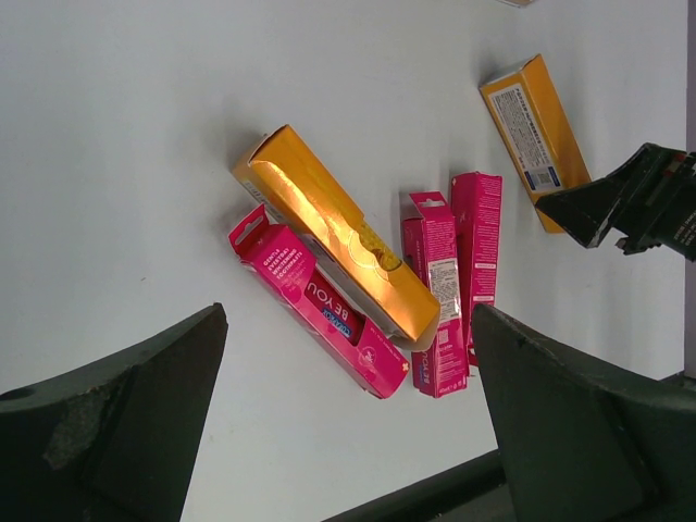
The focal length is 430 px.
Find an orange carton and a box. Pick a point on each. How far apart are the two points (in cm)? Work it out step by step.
Orange carton: at (281, 173), depth ~ 27.1 cm
Box: at (520, 97), depth ~ 40.3 cm
Difference across the image ~ 23.0 cm
Depth difference = 40.3 - 27.1 = 13.2 cm
Straight-line distance = sqrt(difference across the image**2 + depth difference**2) = sqrt(23.0**2 + 13.2**2) = 26.5 cm
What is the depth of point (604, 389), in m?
0.074
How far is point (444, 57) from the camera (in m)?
0.401
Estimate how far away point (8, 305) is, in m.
0.242
